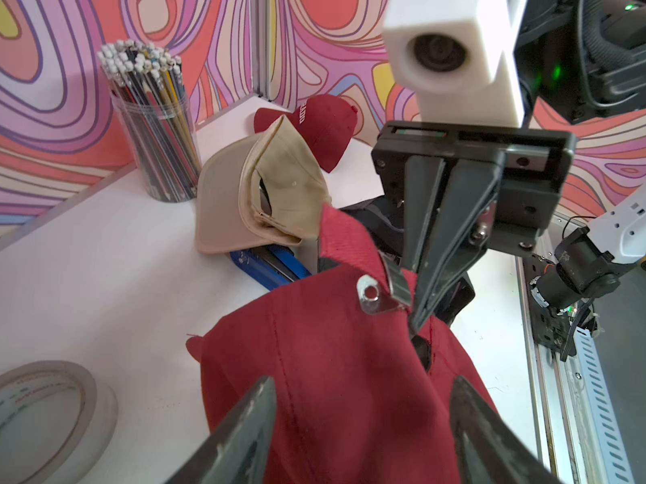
In the wrist camera view, aligning the jaws with the beige cap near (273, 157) takes a move of 5 in to the left and 0 in up.
Relative to my fingers, the tape roll is on my left.
Along where the gripper points, the separation between its tips and the tape roll is 4 in.
